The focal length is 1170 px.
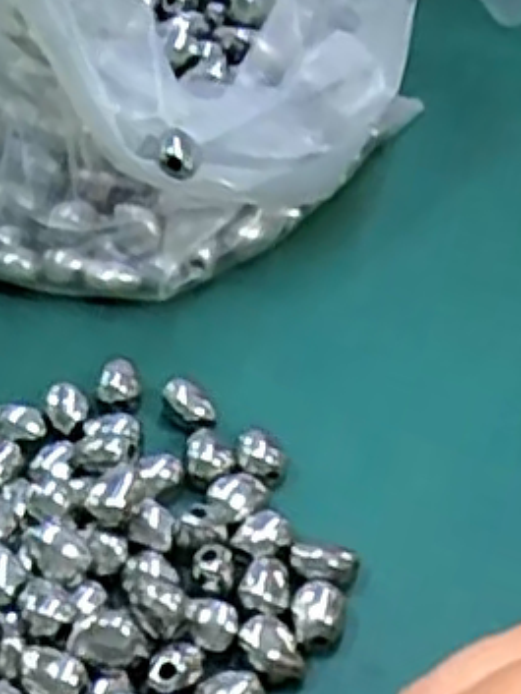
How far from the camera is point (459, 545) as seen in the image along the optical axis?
360 millimetres

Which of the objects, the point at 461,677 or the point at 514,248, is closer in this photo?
the point at 461,677

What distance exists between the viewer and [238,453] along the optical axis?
0.37m

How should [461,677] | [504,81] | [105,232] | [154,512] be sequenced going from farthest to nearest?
[504,81] → [105,232] → [154,512] → [461,677]

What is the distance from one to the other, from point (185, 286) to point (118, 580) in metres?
0.12

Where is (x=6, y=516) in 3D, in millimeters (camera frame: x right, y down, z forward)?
(-74, 49, 338)

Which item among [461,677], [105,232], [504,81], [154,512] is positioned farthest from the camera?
[504,81]

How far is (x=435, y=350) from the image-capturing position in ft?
1.36

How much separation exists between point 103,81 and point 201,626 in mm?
180

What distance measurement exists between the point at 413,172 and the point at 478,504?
159 millimetres

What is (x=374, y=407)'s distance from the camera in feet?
1.30

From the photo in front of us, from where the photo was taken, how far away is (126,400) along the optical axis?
38.2cm

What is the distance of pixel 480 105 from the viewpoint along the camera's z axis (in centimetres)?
50.9

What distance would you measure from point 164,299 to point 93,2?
10.3cm

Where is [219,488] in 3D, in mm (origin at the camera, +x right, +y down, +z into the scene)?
(-13, 43, 357)

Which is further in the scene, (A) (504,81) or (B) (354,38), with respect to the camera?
(A) (504,81)

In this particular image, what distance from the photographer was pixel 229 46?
0.45m

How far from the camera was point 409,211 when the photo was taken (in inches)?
18.17

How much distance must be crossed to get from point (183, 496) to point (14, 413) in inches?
2.42

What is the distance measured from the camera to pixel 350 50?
421mm

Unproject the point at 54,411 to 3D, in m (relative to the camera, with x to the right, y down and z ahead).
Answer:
(-0.067, 0.021, 0.379)

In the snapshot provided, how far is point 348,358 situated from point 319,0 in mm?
137
